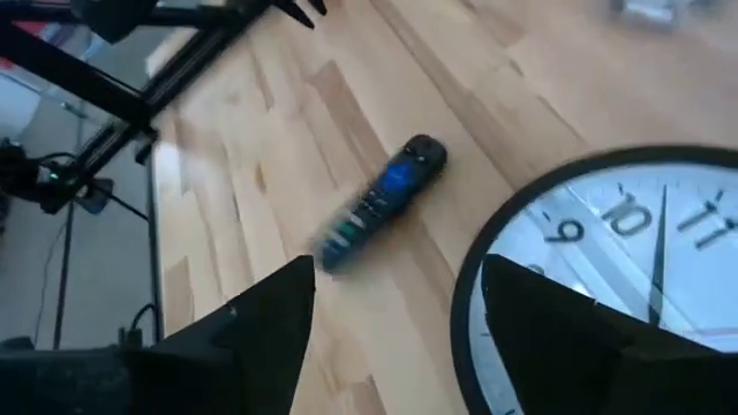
The clock at (620, 225) stays where it is. Does the black remote at (413, 167) need to be moved left or right to reach it? -> right
To get to the black remote at (413, 167), which way along the depth axis does the clock at (620, 225) move, closer to the camera or farther from it? -> farther
Does the black remote at (413, 167) measure over 7 centimetres across? (yes/no) -> no
